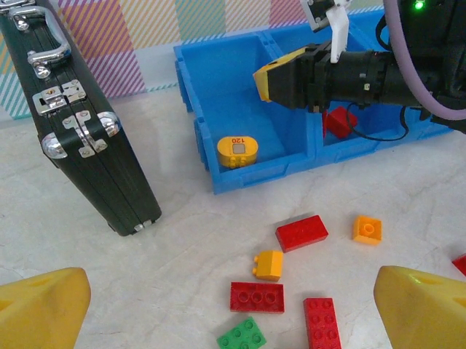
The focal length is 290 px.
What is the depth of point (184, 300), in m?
0.358
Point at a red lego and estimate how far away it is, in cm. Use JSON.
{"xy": [253, 297], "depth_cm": 34.3}
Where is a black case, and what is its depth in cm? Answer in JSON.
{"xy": [81, 134], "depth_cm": 23.3}
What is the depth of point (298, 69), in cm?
32.3
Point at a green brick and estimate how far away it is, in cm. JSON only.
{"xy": [246, 336], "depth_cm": 32.0}
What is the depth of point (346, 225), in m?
0.411
